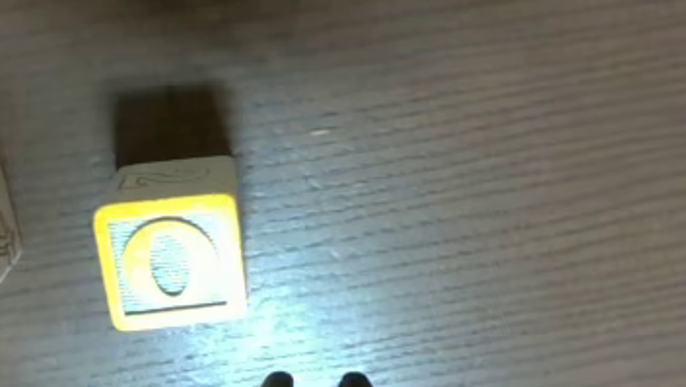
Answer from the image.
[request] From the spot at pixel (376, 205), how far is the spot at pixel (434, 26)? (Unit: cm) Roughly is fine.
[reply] About 5 centimeters.
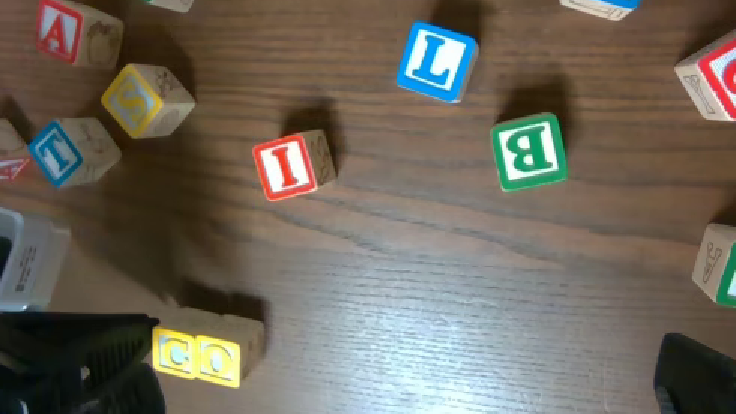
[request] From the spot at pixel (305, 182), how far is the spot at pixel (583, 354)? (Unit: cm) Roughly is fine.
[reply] About 18 centimeters.
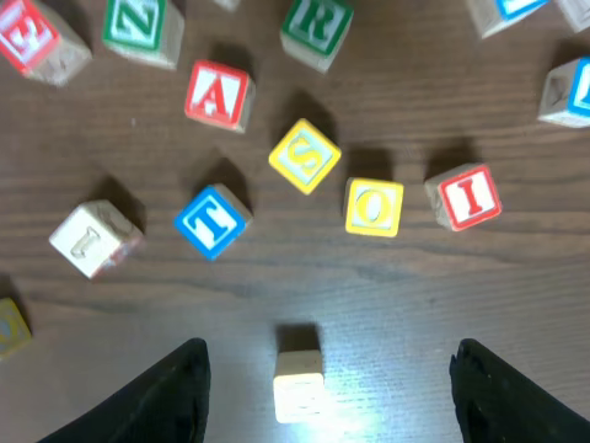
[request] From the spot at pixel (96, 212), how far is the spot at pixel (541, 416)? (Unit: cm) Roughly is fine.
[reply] About 23 centimeters.
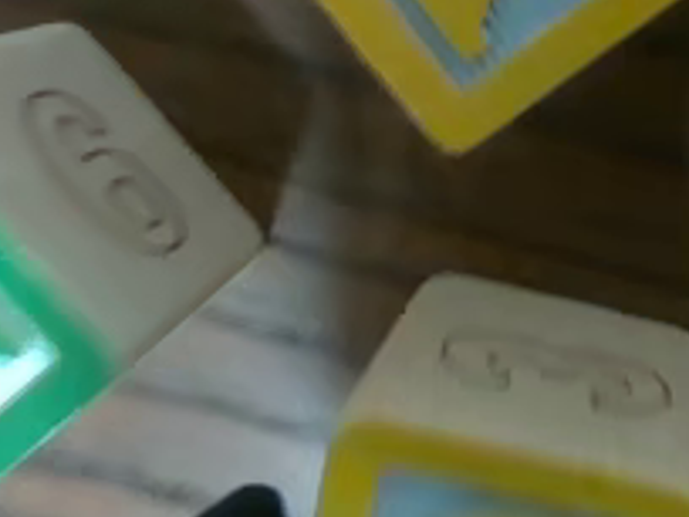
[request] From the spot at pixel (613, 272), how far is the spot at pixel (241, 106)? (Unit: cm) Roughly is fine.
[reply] About 4 centimeters.
